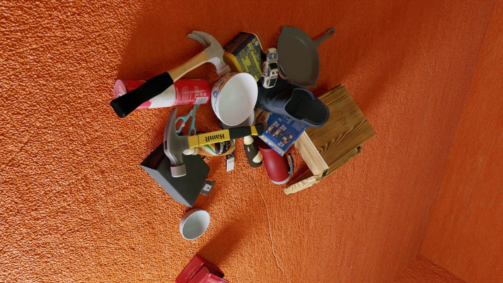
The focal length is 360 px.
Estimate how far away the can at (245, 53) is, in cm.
101.1
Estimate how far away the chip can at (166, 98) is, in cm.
88.4
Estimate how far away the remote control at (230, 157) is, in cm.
115.4
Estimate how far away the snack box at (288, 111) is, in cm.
114.2
